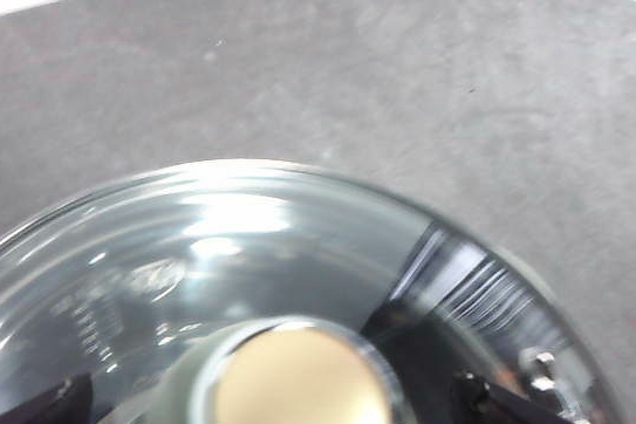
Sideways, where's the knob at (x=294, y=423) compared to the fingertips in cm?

right: 0.5 centimeters

